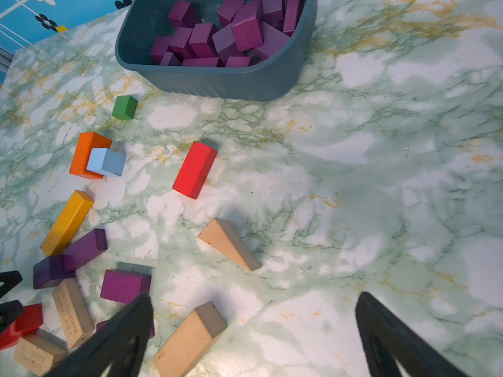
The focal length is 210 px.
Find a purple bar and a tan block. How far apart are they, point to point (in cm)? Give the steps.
Purple bar: at (124, 284), depth ≈ 23.5 cm
Tan block: at (193, 338), depth ≈ 18.1 cm
Gap in the image plane ≈ 9.3 cm
Depth gap = 23.5 - 18.1 = 5.4 cm
Total distance = √(gap in the image plane² + depth gap²) = √(9.3² + 5.4²) = 10.8 cm
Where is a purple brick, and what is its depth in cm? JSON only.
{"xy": [48, 271], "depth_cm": 26.4}
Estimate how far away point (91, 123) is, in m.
0.35
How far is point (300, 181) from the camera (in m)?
0.22
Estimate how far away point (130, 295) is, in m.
0.23
